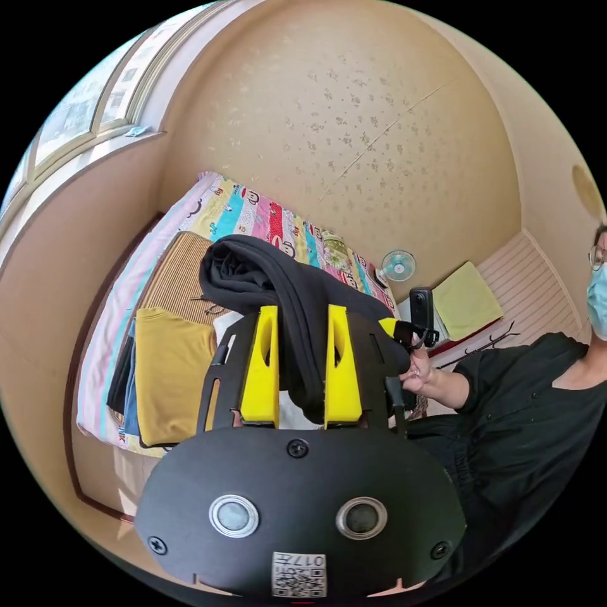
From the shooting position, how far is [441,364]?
2.084 metres

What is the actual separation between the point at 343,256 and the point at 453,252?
63.23 inches

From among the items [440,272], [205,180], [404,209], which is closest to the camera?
[205,180]

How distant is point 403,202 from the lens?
132.3 centimetres

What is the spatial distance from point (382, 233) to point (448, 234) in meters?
0.870

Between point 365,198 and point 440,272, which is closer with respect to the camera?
point 365,198

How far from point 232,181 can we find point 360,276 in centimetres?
141.4

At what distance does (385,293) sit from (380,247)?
0.502 meters

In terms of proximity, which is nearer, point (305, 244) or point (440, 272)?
point (305, 244)

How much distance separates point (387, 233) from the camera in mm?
1614

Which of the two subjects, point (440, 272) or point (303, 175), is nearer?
point (303, 175)

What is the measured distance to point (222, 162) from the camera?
3.323 feet

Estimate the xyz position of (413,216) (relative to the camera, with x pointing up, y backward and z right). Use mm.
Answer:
(926, -1429, 1056)

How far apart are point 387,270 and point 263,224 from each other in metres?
1.279

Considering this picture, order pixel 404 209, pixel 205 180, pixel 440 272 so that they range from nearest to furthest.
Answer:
pixel 205 180, pixel 404 209, pixel 440 272

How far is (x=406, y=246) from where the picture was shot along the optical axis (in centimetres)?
173.0

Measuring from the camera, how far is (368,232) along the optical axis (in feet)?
5.286

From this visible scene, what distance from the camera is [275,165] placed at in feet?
3.578

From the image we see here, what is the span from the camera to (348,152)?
1.011 m

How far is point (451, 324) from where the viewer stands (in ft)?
6.460

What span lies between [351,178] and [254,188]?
80.4cm

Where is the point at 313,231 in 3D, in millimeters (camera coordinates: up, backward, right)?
(686, -1468, 59)

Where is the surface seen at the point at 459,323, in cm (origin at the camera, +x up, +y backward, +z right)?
(-18.0, -188.0, 206.6)
